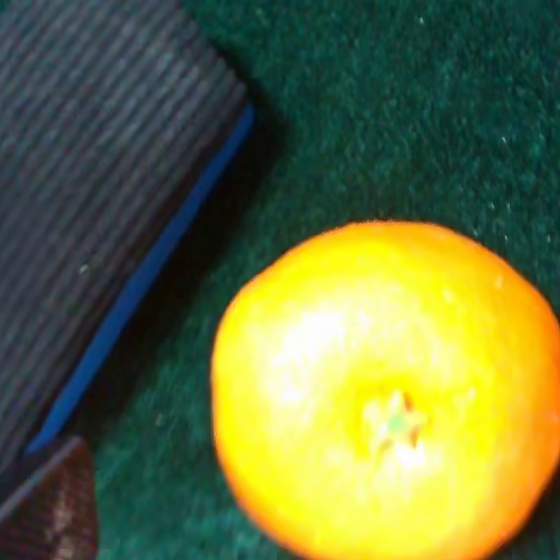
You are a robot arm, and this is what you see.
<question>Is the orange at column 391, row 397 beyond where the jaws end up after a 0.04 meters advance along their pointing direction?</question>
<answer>No.</answer>
